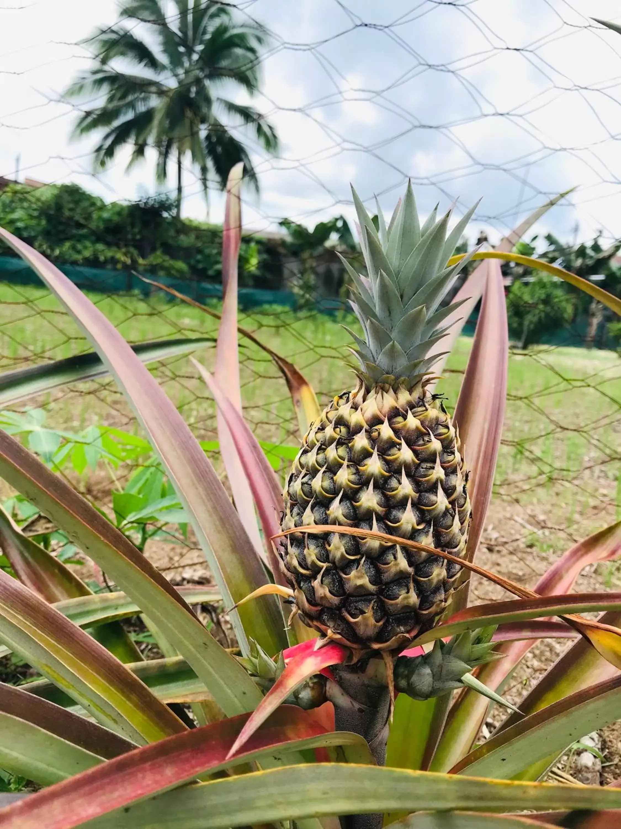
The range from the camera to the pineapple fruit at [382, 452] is 329 millimetres.
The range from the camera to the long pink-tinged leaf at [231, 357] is 498 millimetres.
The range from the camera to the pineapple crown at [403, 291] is 344 millimetres.
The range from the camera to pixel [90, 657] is 348 millimetres.
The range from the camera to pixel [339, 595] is 328 millimetres.
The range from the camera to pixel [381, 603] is 328 millimetres.
